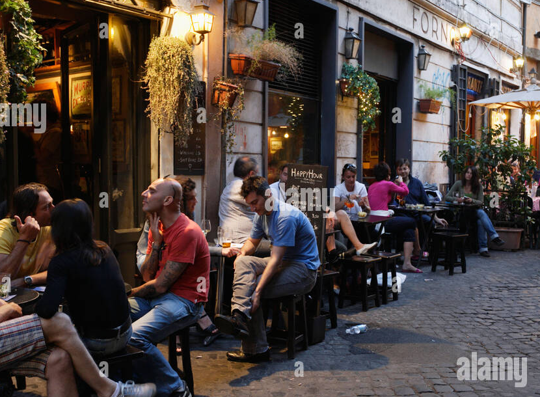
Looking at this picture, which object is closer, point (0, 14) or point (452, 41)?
point (0, 14)

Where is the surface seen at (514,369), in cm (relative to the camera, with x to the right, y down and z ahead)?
(189, 132, 500)

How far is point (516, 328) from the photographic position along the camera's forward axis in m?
6.26

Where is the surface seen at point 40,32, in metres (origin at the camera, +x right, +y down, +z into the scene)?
(-2.76, -2.00, 8.28)

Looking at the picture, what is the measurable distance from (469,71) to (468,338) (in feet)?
37.6

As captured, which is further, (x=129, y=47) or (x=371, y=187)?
(x=371, y=187)

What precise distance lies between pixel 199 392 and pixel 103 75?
439 cm

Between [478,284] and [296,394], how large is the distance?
4.79 meters

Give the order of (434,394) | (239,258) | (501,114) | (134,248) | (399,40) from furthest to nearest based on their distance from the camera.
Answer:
(501,114) > (399,40) > (134,248) > (239,258) > (434,394)

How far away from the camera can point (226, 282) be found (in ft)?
21.2

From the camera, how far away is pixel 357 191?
918 cm

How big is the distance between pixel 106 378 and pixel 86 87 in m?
5.00

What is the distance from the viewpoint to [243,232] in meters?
7.16

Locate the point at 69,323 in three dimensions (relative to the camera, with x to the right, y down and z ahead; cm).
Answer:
(-102, 64, 341)

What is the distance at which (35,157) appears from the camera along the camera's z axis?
835 centimetres

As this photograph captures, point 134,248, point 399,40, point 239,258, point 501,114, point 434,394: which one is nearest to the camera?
point 434,394

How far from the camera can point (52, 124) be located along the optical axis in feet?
27.0

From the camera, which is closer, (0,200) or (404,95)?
(0,200)

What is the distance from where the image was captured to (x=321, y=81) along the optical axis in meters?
10.8

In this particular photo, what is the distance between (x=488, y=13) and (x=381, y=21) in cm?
574

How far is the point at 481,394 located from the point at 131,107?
504 cm

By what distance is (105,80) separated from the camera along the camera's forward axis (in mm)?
7714

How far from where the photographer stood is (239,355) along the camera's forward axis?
5.36 metres
